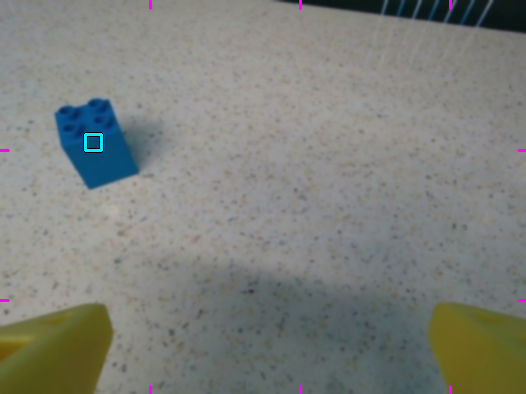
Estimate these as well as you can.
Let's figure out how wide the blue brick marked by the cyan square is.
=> 1.3 inches
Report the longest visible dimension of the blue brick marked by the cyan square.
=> 1.9 inches
